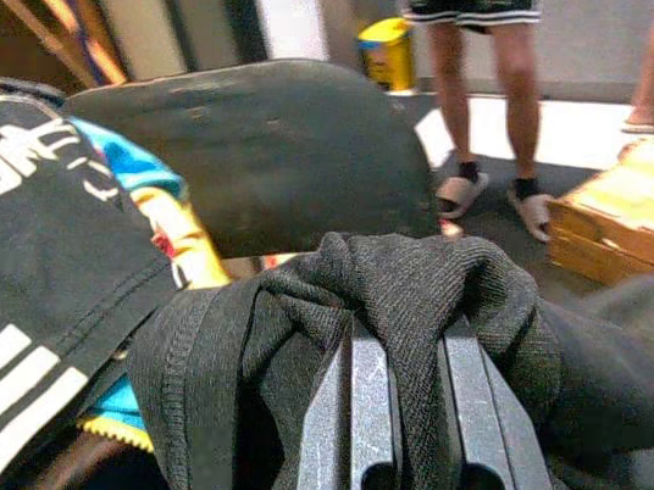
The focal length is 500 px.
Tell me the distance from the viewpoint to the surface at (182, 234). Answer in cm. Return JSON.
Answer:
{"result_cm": 27.6}
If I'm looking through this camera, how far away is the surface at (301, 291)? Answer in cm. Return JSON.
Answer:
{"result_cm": 11.3}
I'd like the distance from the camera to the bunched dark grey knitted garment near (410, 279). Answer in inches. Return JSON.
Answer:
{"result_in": 3.7}
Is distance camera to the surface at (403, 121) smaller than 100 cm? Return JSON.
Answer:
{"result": true}
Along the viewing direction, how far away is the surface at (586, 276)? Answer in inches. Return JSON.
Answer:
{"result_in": 42.3}
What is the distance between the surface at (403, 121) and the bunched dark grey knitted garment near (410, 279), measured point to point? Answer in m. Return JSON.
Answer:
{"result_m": 0.343}
